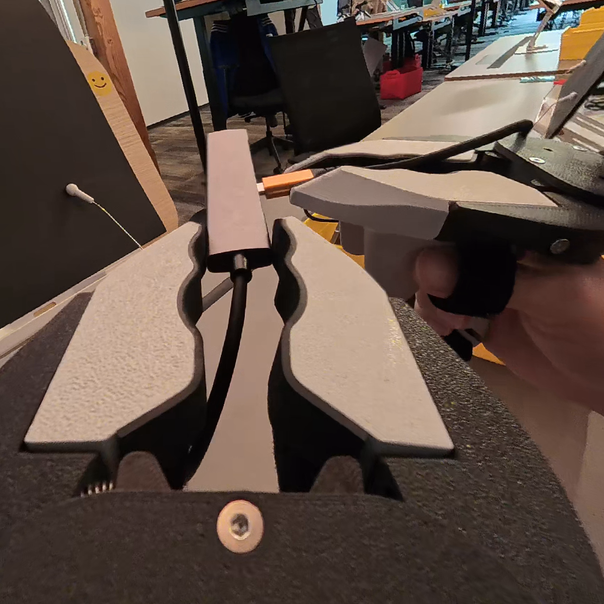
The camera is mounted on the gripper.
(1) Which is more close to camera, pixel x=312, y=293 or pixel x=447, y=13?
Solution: Pixel x=312, y=293
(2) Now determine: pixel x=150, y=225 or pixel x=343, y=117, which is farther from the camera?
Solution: Pixel x=343, y=117
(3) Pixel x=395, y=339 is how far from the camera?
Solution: About 8.8 cm
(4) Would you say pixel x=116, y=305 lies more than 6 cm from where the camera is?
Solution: Yes
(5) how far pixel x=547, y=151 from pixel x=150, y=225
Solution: About 33.3 cm
